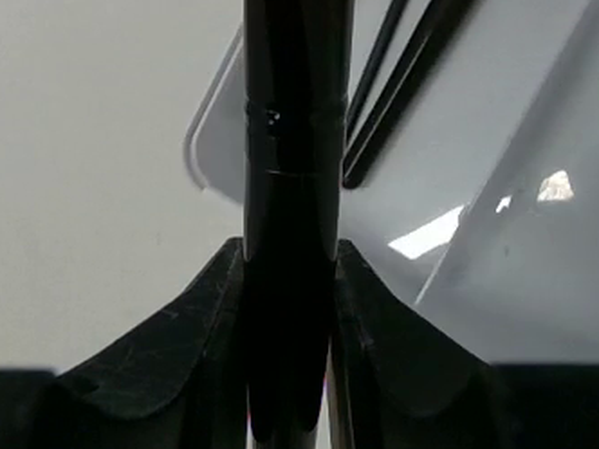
Q1. Need depth of the surface at (x=327, y=146) from the camera. Use centimetres.
A1. 10.1 cm

Q2. If I'm looking through this camera, how far away is the surface at (x=370, y=91)? Use centimetres.
A2. 27.2 cm

Q3. What is the direct line distance between the surface at (x=426, y=0) and the surface at (x=327, y=146)? Use centimetres.
A3. 18.3 cm

Q4. what is distance of the surface at (x=143, y=377) to the camera
Use centimetres.
A4. 7.9 cm

Q5. Say which is nearer to the lens: the surface at (x=426, y=0) or the surface at (x=313, y=172).
A5. the surface at (x=313, y=172)

